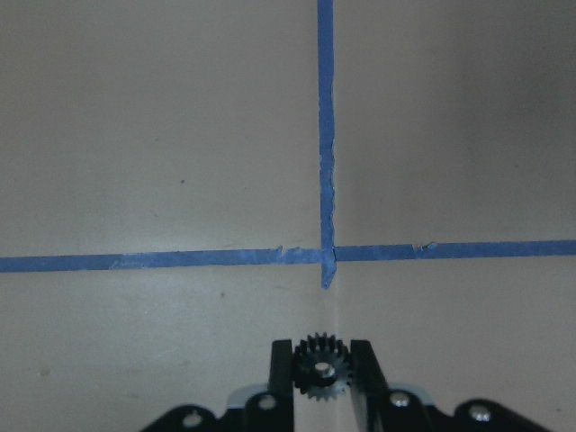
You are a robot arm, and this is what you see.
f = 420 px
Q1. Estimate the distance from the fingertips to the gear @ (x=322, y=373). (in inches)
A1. 0.5 in

